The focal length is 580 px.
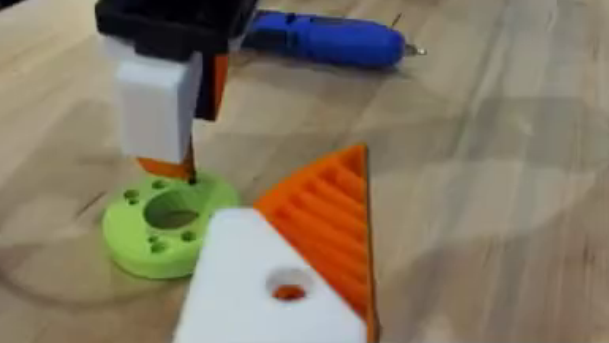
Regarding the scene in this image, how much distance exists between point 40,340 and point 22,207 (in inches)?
4.79

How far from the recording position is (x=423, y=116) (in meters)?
0.51

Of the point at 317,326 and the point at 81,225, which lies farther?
the point at 81,225

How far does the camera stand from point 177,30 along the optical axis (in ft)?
0.93

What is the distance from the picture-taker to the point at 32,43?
0.63 metres

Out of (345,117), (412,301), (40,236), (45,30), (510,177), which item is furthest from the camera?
(45,30)

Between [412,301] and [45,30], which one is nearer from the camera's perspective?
[412,301]

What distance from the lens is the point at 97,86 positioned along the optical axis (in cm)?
55.9

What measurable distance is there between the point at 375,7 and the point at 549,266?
0.43 metres

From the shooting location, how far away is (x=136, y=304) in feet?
1.18

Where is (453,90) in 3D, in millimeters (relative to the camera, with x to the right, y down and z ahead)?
(145, -78, 546)

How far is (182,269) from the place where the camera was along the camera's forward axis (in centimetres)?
36.5

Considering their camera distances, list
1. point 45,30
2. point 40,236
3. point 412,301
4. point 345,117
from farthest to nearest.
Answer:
point 45,30
point 345,117
point 40,236
point 412,301

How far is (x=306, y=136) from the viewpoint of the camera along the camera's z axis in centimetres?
49.0

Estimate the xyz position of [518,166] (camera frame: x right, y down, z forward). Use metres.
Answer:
(0.173, -0.004, 0.452)

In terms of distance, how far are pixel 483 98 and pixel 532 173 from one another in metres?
0.11

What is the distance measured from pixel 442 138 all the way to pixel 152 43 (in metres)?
0.28

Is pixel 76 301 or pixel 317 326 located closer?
pixel 317 326

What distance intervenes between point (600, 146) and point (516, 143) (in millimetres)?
73

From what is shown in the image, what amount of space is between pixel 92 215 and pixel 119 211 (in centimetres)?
3.8

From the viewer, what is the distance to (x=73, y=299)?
0.36 meters

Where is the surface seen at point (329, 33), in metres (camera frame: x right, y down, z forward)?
(0.025, -0.135, 0.561)

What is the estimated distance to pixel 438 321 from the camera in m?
0.34
